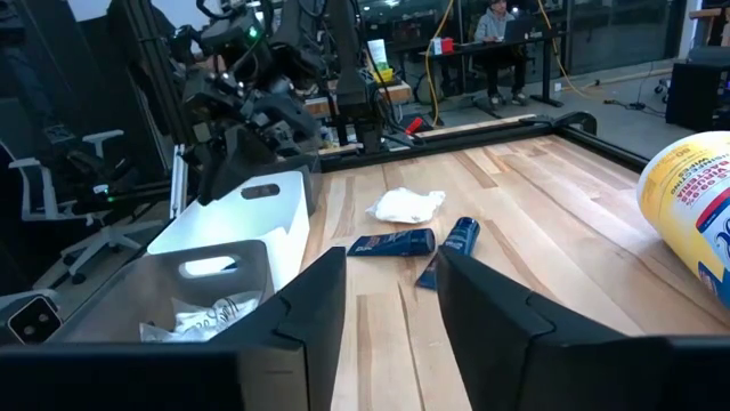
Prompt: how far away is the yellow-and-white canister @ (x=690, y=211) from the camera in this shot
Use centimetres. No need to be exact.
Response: Approximately 28 centimetres.

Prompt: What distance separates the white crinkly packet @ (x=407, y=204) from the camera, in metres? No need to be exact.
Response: It's about 0.51 metres away.

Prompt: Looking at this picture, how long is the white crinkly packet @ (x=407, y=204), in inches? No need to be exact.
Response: Looks like 3 inches.

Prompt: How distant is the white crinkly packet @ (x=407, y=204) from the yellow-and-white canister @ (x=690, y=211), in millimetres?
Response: Close to 297 millimetres.

